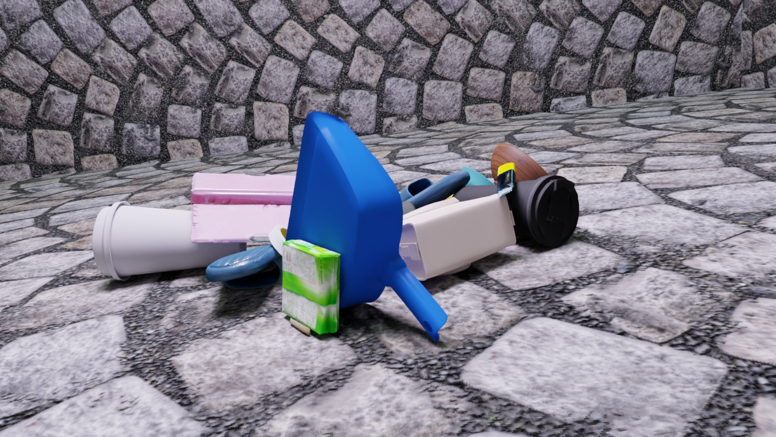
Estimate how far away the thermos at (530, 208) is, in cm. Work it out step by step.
Edge pixels: (458, 199), (574, 183)
Actual size across the view ≈ 18.9 cm
Apparent size = √((574 - 458)² + (199 - 183)²) = 117 px
Focal length ≈ 560 px
Depth = focal length × actual size / apparent size = 560 × 18.9 / 117 = 90.5 cm
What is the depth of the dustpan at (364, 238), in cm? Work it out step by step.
Edge pixels: (299, 154), (438, 339)
Actual size across the view ≈ 26.8 cm
Apparent size = √((438 - 299)² + (339 - 154)²) = 231 px
Depth = focal length × actual size / apparent size = 560 × 26.8 / 231 = 65.0 cm
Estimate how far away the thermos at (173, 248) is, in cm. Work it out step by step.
Edge pixels: (97, 267), (244, 245)
Actual size across the view ≈ 24.8 cm
Apparent size = √((244 - 97)² + (267 - 245)²) = 149 px
Depth = focal length × actual size / apparent size = 560 × 24.8 / 149 = 93.2 cm
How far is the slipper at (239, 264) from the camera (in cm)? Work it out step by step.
Edge pixels: (207, 279), (281, 259)
Actual size across the view ≈ 11.1 cm
Apparent size = √((281 - 207)² + (279 - 259)²) = 77 px
Depth = focal length × actual size / apparent size = 560 × 11.1 / 77 = 80.7 cm
